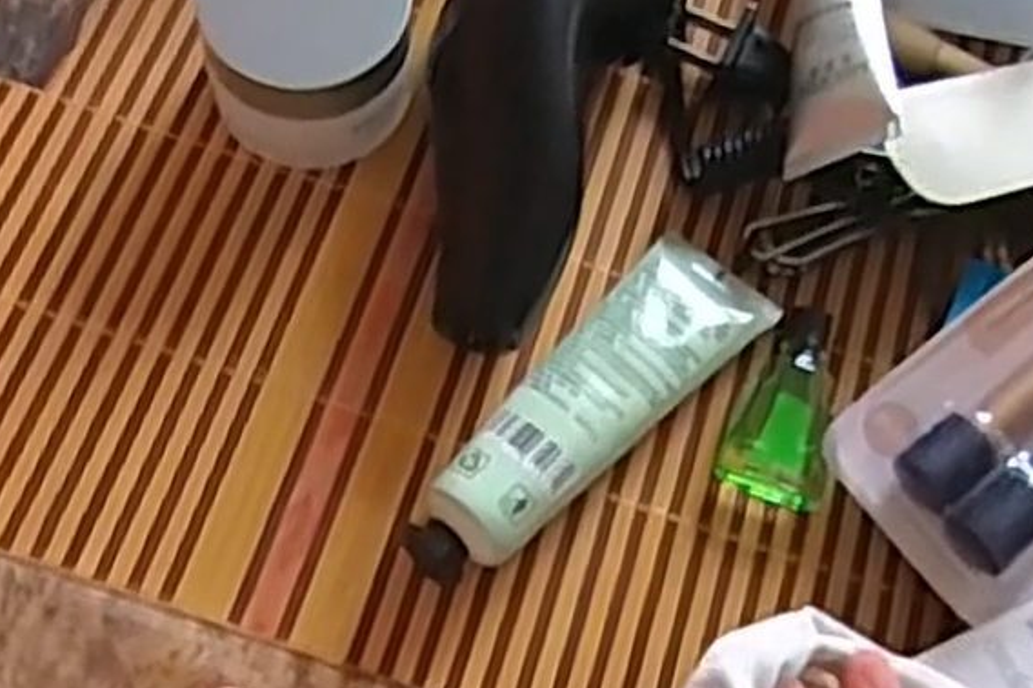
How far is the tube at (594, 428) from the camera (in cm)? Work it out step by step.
Edges: (412, 557), (730, 272)
Real size ≈ 10.4 cm
Apparent size = √((730 - 412)² + (557 - 272)²) = 427 px
Focal length ≈ 1360 px
Depth = focal length · real size / apparent size = 1360 · 10.4 / 427 = 33.1 cm
